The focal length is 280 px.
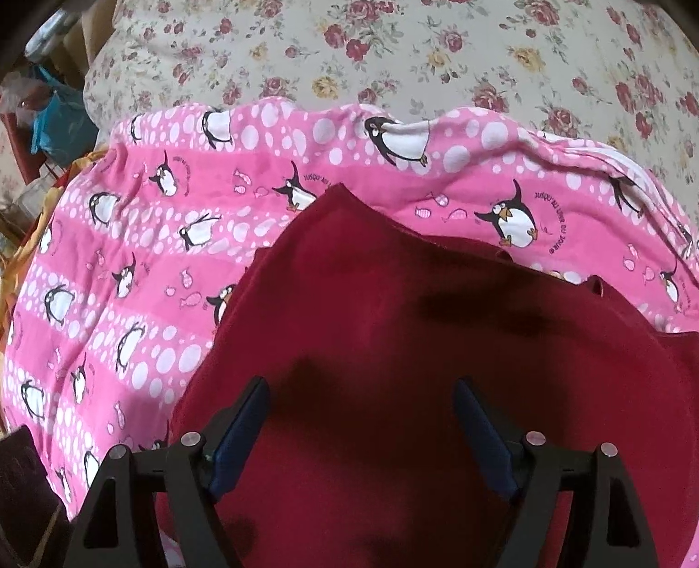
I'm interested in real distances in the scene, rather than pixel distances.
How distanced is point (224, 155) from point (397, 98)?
175 millimetres

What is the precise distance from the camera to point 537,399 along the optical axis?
0.111 m

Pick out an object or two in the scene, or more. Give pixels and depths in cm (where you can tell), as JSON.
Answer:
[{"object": "floral bed sheet", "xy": [400, 41]}, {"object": "red garment", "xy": [424, 348], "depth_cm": 13.6}, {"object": "blanket", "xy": [149, 265], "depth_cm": 26.5}]

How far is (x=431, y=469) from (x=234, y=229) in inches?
9.89

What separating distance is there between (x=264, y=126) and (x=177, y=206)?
0.155 m

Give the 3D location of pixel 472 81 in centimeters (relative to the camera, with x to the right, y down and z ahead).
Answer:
(9.3, -16.1, 16.3)

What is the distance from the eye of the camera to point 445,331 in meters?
0.139

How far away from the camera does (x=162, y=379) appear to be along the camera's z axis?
0.176m

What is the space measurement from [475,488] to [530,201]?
19.6 centimetres

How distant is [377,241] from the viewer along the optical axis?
155mm

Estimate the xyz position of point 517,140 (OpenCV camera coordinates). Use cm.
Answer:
(10.8, -9.7, 14.4)

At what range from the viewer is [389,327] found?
0.144m

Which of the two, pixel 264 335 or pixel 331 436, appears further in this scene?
pixel 264 335

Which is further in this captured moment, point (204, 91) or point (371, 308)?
point (204, 91)

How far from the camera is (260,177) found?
256mm

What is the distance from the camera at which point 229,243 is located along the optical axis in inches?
9.67

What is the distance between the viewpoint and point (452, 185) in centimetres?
19.6

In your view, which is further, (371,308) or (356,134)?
(356,134)
